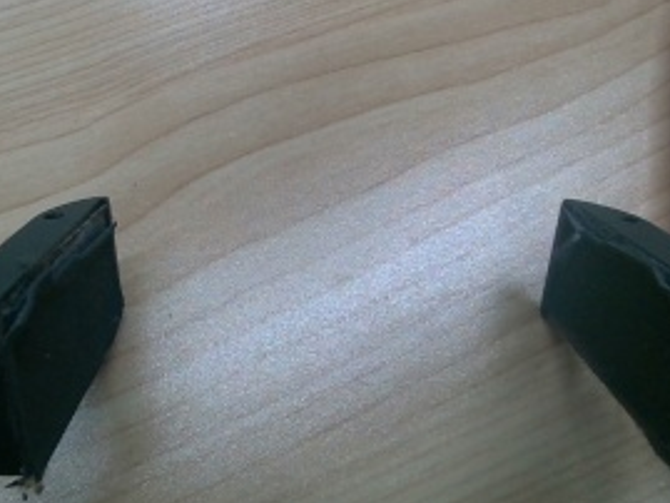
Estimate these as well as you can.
Question: In terms of depth, which comes first from the camera: pixel 469,108 or pixel 190,305?
Answer: Pixel 190,305 is in front.

Question: Which of pixel 369,384 and pixel 225,93 is the camera farther from?
Answer: I think pixel 225,93.

Question: distance camera pixel 579,105
Answer: Its depth is about 0.129 metres.

Question: From where this photo was taken, how far away is pixel 434,33?
Answer: Depth: 0.134 metres.

